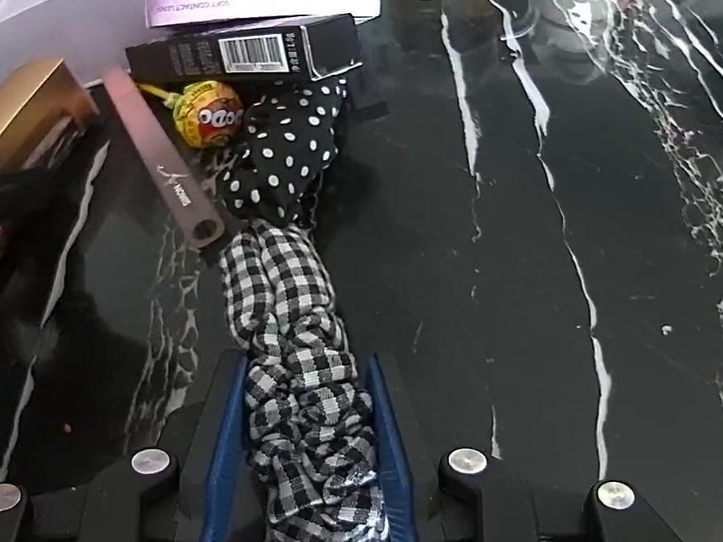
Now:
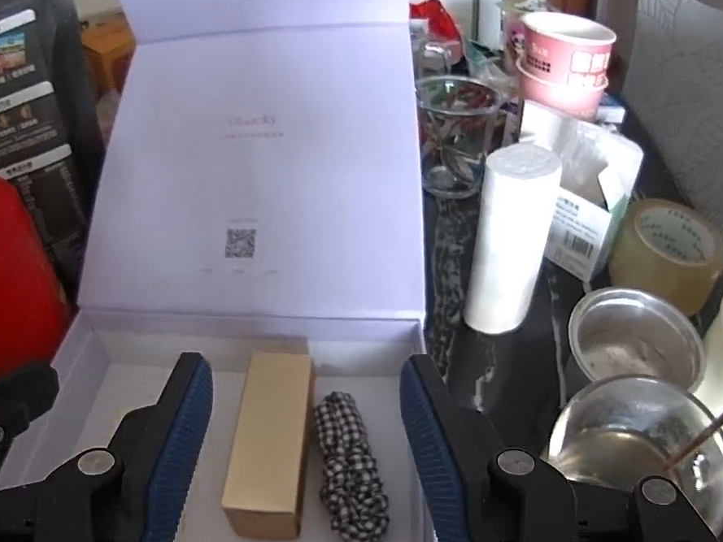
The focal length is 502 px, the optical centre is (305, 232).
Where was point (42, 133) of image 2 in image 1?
out of view
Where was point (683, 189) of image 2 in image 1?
out of view
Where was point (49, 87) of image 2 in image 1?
out of view
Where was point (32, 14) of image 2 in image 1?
out of view
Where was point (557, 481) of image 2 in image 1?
on the gripper
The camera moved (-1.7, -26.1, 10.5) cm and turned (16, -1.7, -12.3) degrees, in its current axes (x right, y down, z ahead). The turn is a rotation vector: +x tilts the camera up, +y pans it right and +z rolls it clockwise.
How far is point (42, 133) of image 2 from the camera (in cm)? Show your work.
Match in image 1: out of view, so can't triangulate
Estimated depth ≈ 31.6 cm
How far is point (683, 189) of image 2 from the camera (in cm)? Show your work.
Match in image 1: out of view, so can't triangulate
Estimated depth ≈ 49.0 cm
